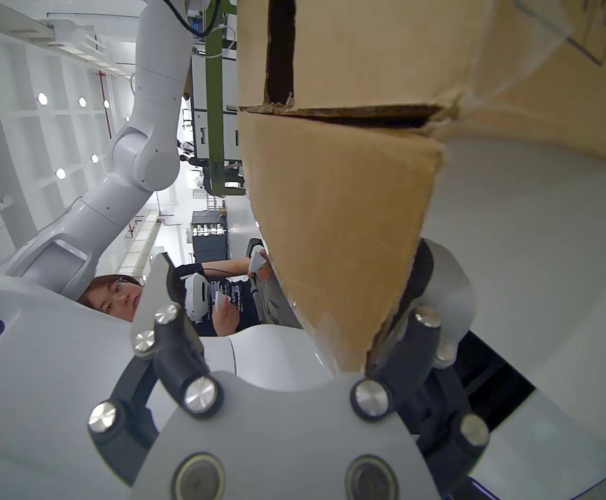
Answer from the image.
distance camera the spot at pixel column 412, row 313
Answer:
I'd say 7.3 cm.
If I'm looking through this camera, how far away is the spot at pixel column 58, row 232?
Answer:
About 37.6 cm.
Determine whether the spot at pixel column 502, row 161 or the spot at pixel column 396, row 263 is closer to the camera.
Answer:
The spot at pixel column 396, row 263 is closest.
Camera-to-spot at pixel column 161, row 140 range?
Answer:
Around 41.8 cm.
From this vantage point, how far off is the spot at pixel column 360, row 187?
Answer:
About 7.3 cm.
